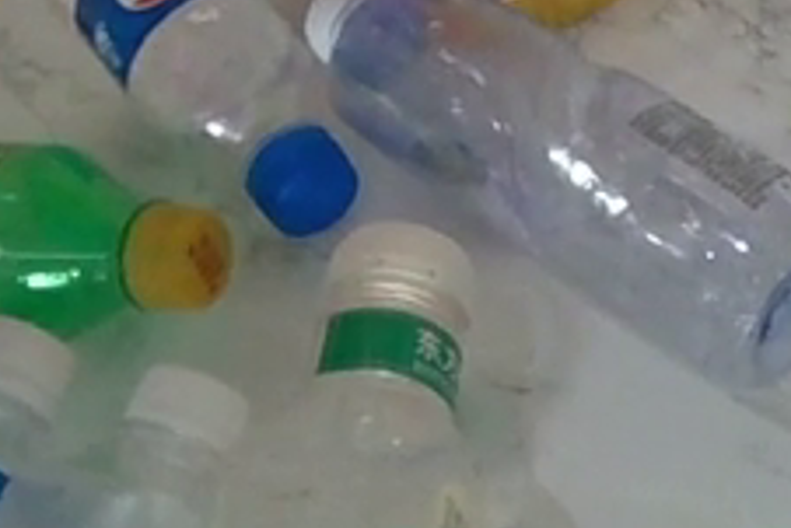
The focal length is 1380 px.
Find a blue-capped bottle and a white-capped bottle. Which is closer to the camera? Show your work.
Blue-capped bottle: at (180, 22), depth ~ 42.0 cm
White-capped bottle: at (656, 211), depth ~ 32.9 cm
Depths: 32.9 < 42.0
Closer: white-capped bottle
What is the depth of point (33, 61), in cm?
52.3
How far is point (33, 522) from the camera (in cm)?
33.4
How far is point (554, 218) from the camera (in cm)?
35.4
